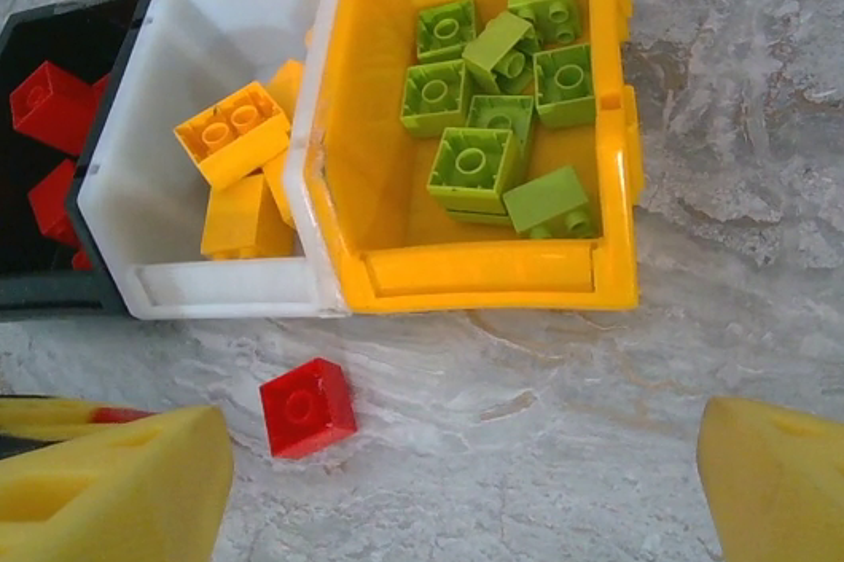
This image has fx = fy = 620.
Operator: When sorting by increasing size, is it an error if the red lego at (308, 408) comes earlier than the orange-yellow bin at (403, 257)?
Robot: no
Operator: Does the right side of the frame lie nearer to the white bin at (226, 18) than the left side does?
Robot: no
Operator: Which side border of the image, left or right, has less space between it and the white bin at (226, 18)?
Robot: left
